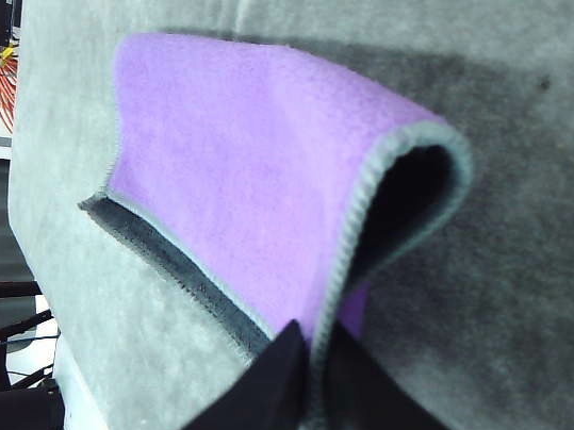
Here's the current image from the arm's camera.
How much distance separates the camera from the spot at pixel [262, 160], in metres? 0.185
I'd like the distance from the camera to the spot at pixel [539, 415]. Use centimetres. 10.6
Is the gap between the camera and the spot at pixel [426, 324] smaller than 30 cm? Yes
